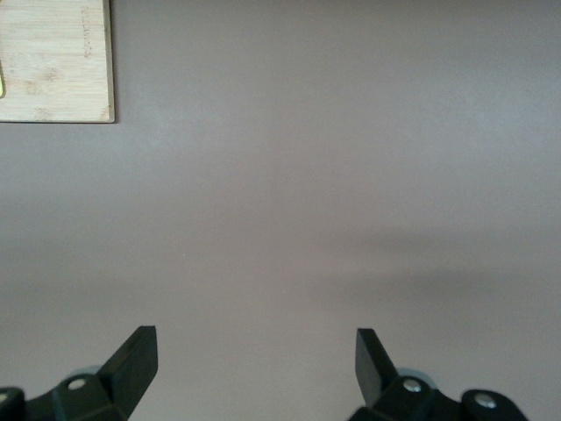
How far back is the surface at (x=328, y=390) relative to the surface at (x=187, y=36), as seen by the camera? Report lengths in centimeters.
7.8 cm

Tell me how far into the scene the surface at (x=172, y=388) sits, measured from the camera. Report lengths in centimeters.
56.5 cm

How far away from the viewer does the surface at (x=384, y=35) sit? Report lengths in centimeters.
49.0 cm

